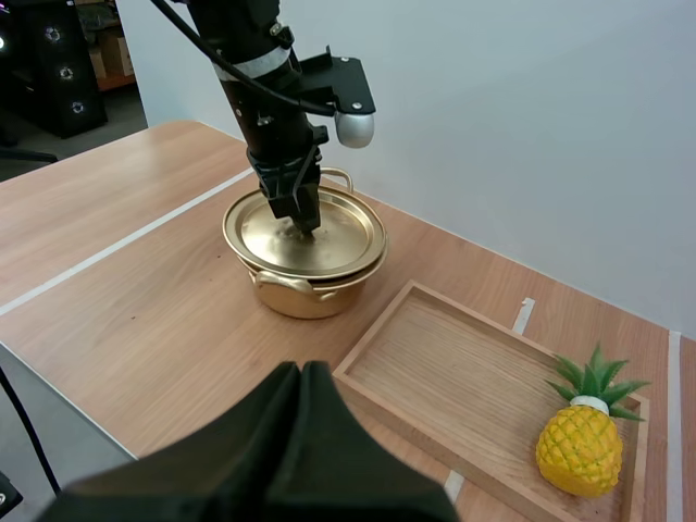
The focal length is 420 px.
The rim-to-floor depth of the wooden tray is 1.6cm.
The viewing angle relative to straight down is 49 deg.
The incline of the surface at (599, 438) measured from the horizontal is 4 deg.
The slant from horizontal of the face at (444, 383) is 1 deg.
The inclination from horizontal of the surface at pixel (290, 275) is 22 deg.
